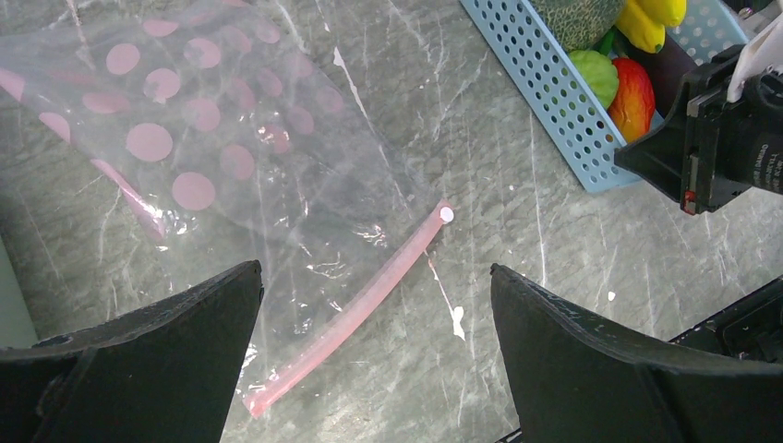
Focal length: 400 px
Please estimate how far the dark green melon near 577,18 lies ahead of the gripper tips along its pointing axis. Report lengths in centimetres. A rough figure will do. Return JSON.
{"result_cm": 30}
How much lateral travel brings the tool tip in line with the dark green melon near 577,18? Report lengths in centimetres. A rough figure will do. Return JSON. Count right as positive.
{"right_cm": 18}
